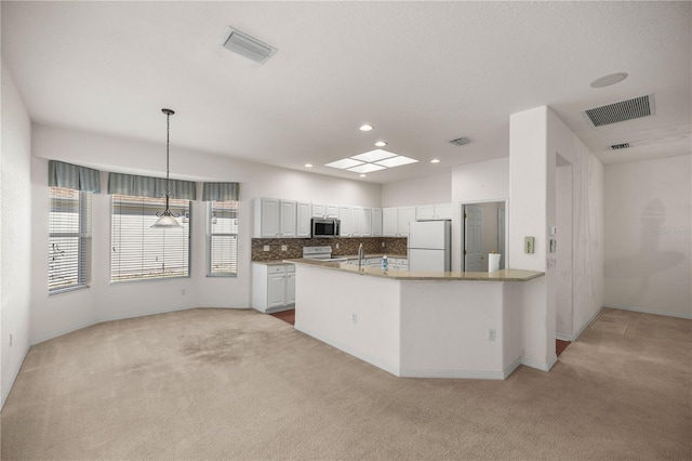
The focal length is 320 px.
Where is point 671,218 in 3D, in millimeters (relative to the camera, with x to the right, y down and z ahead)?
(5531, -211, 5461)

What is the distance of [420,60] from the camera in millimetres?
2508

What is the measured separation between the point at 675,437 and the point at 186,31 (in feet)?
14.5

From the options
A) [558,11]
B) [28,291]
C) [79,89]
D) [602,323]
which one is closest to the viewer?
[558,11]

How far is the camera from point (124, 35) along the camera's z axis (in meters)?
2.24

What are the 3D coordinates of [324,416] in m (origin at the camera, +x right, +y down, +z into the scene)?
(-0.16, 1.44, 2.51)

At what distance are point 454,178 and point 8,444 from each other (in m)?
6.30

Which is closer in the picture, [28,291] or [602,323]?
[28,291]

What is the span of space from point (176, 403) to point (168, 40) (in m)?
2.83

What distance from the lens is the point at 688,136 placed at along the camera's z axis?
429 centimetres

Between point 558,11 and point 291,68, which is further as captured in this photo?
point 291,68

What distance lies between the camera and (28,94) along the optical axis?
3.21m

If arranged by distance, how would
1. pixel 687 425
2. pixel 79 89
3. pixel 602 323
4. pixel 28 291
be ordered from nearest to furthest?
1. pixel 687 425
2. pixel 79 89
3. pixel 28 291
4. pixel 602 323

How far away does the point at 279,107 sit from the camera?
3439mm

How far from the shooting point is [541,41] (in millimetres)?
2246

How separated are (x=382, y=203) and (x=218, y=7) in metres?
6.60

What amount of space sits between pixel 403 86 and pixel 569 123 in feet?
7.69

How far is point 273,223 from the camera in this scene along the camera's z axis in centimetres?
603

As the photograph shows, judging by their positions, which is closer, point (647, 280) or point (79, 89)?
point (79, 89)

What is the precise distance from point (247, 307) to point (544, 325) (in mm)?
4740

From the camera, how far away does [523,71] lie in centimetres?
267

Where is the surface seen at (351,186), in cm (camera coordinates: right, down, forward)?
(14, -104, 764)

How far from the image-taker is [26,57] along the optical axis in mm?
2533
